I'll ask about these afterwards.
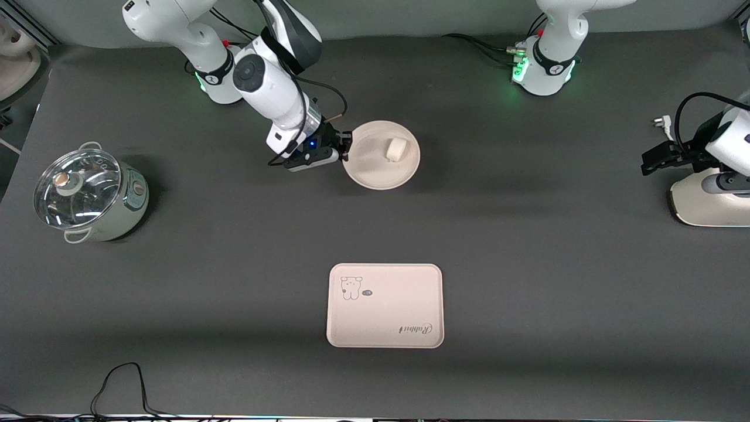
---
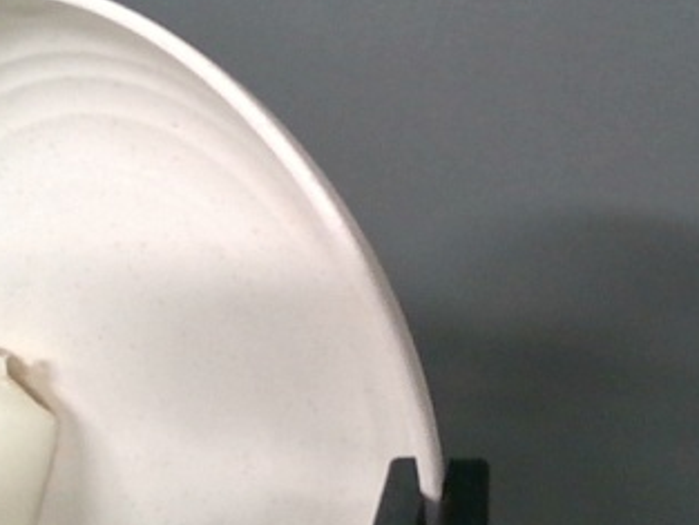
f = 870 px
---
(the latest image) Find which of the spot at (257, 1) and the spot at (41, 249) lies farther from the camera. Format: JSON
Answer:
{"estimate": "spot at (257, 1)"}
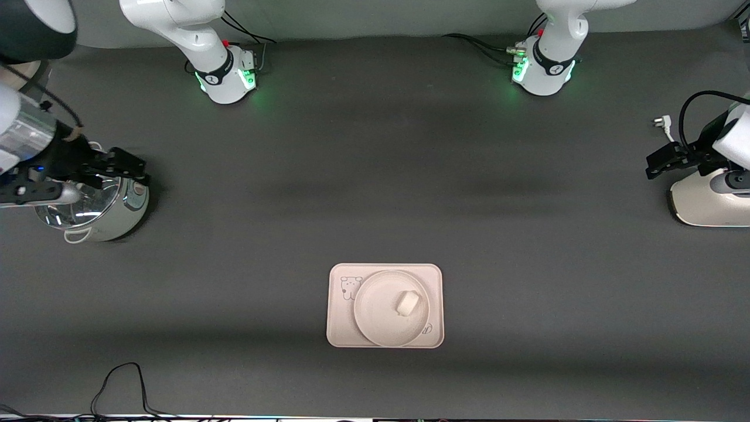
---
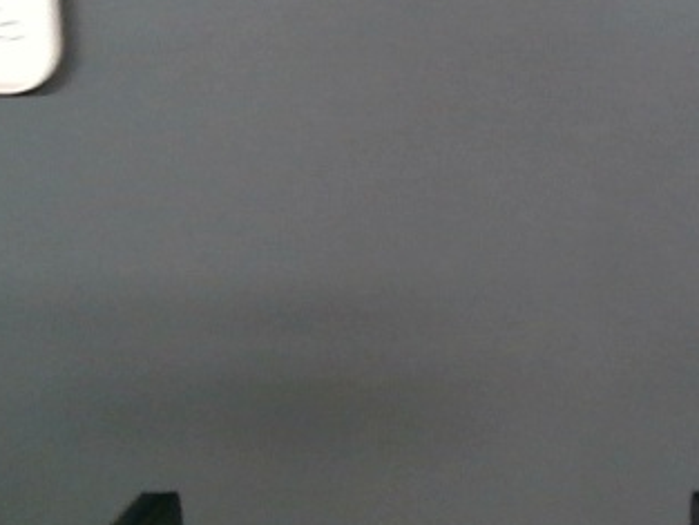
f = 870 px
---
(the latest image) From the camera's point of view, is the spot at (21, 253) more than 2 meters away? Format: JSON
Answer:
{"estimate": false}
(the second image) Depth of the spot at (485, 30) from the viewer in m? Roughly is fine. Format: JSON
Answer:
{"estimate_m": 0.33}
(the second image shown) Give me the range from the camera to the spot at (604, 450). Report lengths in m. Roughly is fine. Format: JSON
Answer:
{"estimate_m": 0.33}
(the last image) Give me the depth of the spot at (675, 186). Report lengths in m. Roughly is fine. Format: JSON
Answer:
{"estimate_m": 0.55}
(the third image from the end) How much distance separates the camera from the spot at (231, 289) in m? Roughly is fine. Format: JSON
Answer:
{"estimate_m": 0.17}
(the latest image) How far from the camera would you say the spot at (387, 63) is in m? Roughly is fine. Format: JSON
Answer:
{"estimate_m": 0.57}
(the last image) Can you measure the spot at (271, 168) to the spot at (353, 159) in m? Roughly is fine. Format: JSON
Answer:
{"estimate_m": 0.06}
